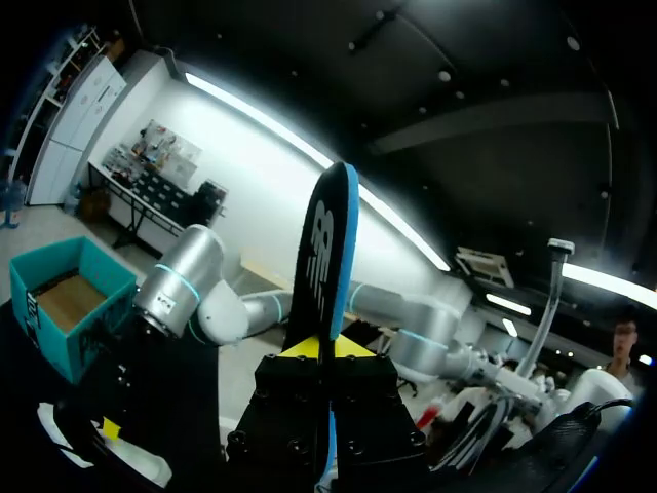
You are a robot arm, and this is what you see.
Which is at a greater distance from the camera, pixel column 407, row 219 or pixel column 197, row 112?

pixel column 407, row 219

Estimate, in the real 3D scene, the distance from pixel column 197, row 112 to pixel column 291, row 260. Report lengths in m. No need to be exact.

2.8

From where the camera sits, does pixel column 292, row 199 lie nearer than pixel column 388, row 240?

yes

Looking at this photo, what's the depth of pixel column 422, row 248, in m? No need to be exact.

4.0

